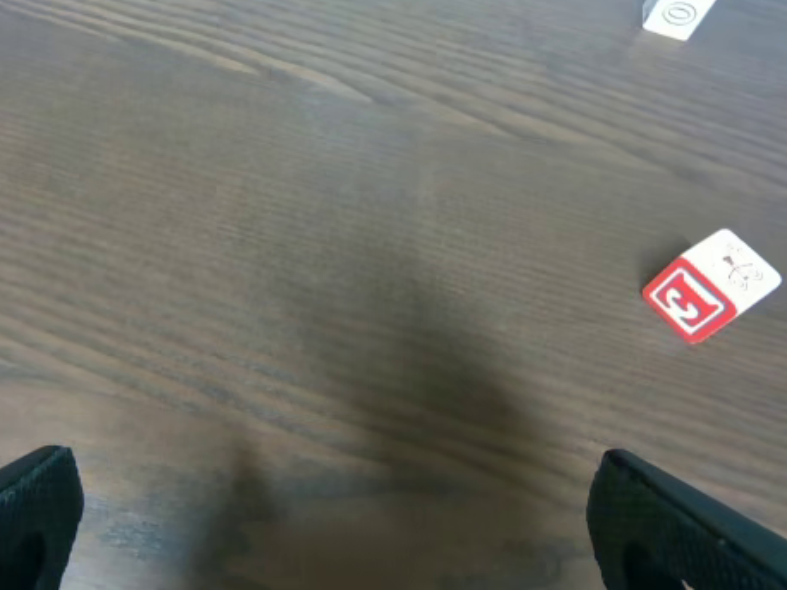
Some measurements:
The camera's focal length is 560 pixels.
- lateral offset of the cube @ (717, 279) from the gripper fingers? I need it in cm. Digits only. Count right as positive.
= 14.9
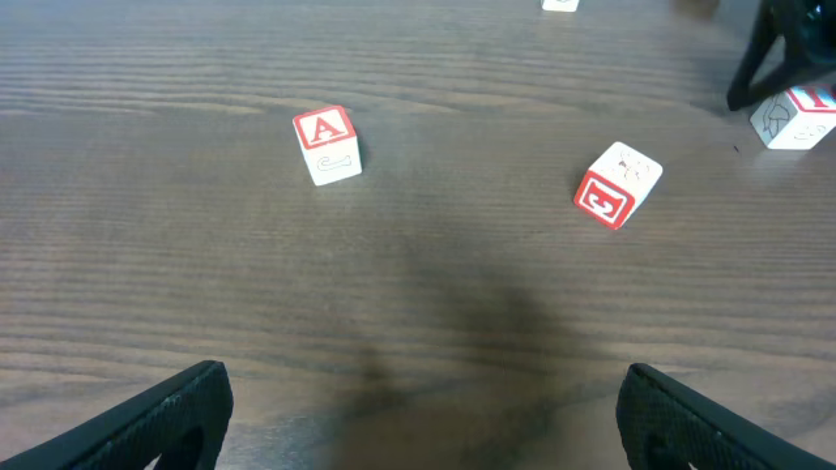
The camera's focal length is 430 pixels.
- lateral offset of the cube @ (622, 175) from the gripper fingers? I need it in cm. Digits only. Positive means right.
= 10.6
